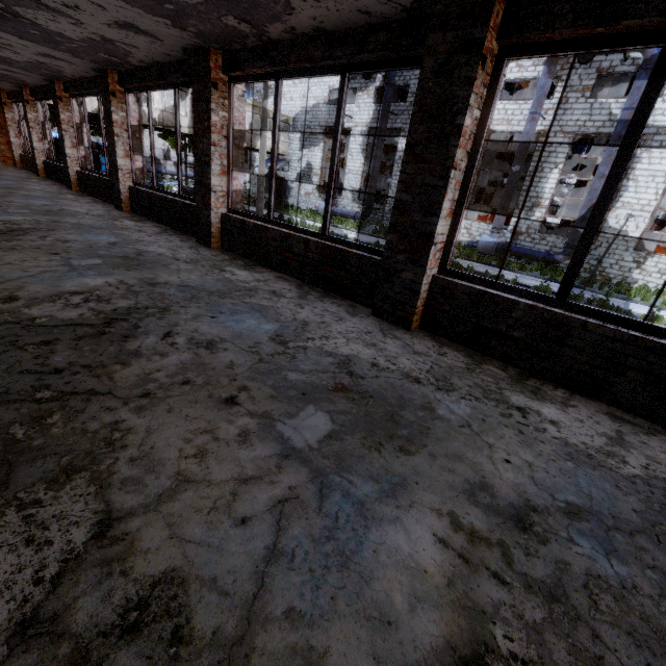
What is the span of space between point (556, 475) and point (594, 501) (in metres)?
0.22

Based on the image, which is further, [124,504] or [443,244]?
[443,244]

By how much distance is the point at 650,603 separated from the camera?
1.50 meters

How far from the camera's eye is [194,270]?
5141 millimetres

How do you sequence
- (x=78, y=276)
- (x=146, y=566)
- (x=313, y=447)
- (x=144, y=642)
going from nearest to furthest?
(x=144, y=642), (x=146, y=566), (x=313, y=447), (x=78, y=276)

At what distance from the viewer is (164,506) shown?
1.59 meters

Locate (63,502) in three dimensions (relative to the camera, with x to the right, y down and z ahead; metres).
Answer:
(-1.24, 0.78, 1.54)

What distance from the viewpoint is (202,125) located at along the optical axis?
5.91 metres

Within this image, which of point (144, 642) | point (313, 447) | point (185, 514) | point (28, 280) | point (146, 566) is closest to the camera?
point (144, 642)

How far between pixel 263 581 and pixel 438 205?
3498 millimetres

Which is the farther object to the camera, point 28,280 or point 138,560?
point 28,280

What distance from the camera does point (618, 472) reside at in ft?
7.45

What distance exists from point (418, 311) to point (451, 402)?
1532 millimetres

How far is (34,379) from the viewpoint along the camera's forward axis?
2293mm

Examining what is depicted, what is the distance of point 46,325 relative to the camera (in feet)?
9.78

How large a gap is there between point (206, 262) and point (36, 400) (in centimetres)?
387

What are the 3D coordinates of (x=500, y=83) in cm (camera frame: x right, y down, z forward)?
(162, -242, 323)

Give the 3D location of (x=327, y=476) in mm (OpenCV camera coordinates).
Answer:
(-33, 814, 1895)

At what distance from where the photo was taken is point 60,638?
112cm

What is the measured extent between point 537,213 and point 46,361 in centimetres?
2304

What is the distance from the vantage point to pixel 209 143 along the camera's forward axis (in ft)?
19.3

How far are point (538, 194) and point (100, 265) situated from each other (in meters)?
22.0

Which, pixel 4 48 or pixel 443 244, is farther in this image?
pixel 4 48
